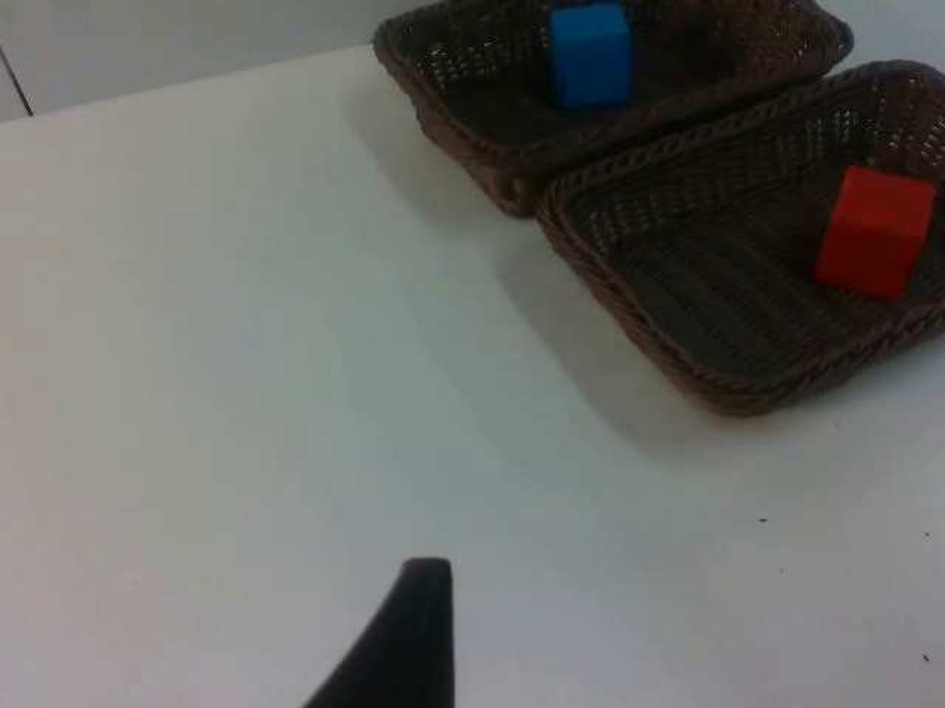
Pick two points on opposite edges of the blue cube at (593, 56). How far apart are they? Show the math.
True size ≈ 5.4 cm
Endpoints: (551, 59), (629, 55)
Size in the image = √((629 − 551)² + (59 − 55)²) = 78 px
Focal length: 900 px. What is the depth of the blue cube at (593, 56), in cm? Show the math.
Depth = focal length × true size / size in the image = 900 × 5.4 / 78 = 62.3 cm
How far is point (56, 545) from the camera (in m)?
0.454
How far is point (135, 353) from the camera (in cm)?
53.6
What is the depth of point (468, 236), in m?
0.594
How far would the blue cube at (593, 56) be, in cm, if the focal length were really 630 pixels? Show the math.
Depth = focal length × true size / size in the image = 630 × 5.4 / 78 = 43.6 cm
